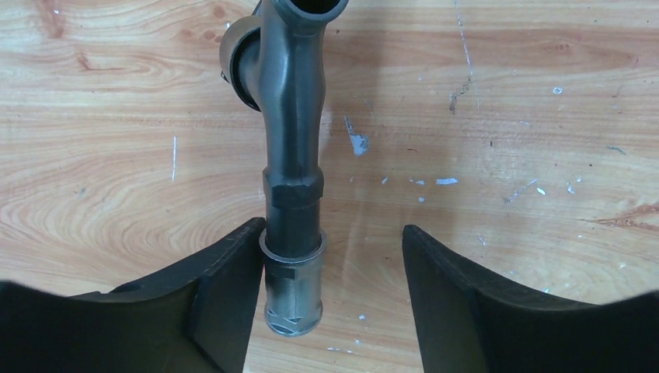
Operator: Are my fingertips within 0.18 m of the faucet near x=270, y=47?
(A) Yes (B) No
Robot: (A)
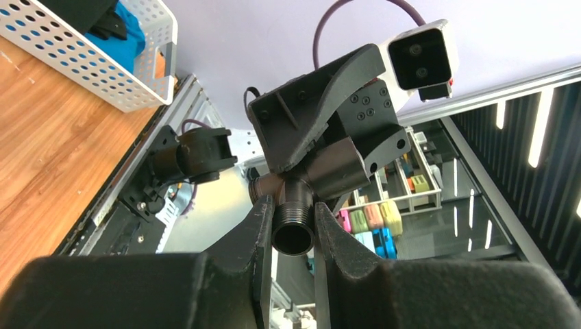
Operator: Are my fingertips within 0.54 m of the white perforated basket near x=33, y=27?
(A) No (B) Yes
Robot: (B)
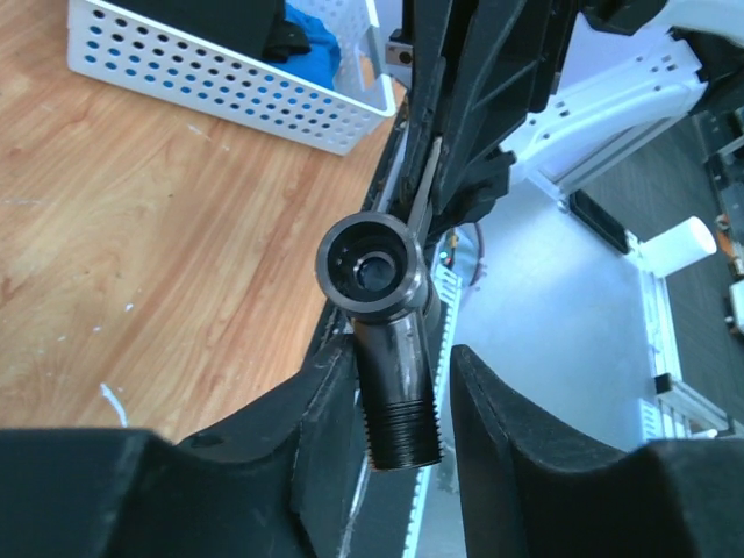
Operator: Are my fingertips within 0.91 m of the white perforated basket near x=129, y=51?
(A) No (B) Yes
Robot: (B)
